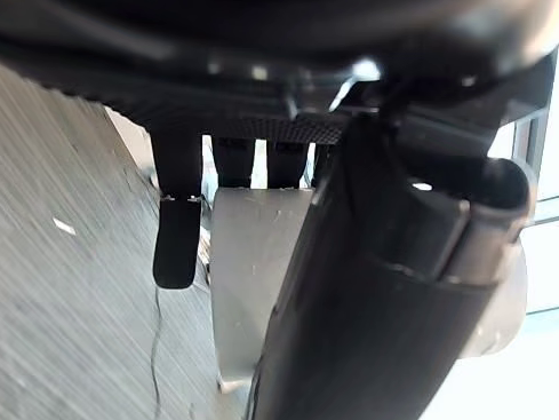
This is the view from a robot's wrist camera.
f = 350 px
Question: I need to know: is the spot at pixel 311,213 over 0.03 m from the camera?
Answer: yes

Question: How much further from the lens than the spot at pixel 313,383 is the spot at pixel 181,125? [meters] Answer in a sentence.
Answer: Compared with the spot at pixel 313,383, the spot at pixel 181,125 is farther from the lens by 0.023 m.

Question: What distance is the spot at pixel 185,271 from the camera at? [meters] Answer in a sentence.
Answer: The distance between the camera and the spot at pixel 185,271 comes out to 0.141 m.

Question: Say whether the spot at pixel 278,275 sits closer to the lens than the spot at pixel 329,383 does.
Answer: no

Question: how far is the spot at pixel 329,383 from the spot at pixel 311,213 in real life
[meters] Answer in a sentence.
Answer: In the real scene, the spot at pixel 311,213 and the spot at pixel 329,383 are separated by 0.032 m, point to point.

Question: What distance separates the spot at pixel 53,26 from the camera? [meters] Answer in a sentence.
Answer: Measured from the camera, the spot at pixel 53,26 is 0.045 m away.

